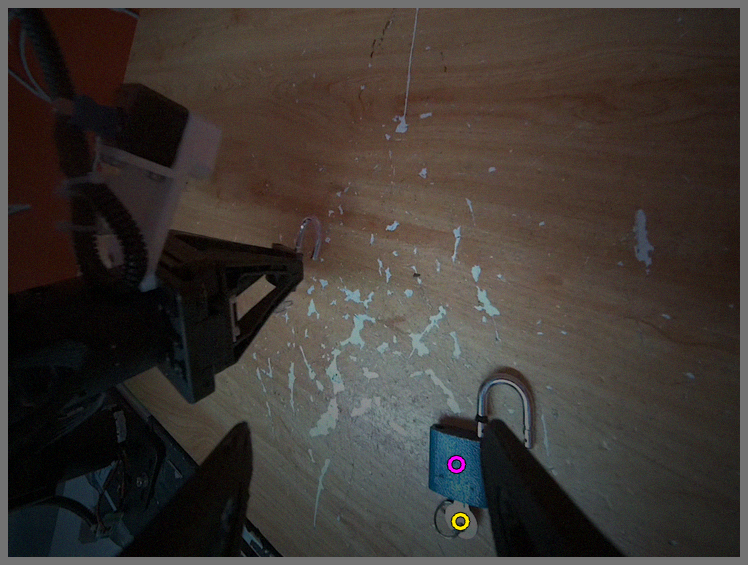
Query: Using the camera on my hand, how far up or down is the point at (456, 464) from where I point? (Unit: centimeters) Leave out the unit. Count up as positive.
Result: -12.1
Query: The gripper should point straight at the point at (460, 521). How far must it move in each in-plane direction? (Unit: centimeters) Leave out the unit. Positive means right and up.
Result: +5.7, -15.1
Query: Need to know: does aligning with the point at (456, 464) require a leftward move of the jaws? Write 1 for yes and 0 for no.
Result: 0
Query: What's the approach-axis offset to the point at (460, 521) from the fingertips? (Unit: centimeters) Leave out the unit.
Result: 5.5
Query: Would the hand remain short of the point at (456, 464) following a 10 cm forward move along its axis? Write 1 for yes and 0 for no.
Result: 0
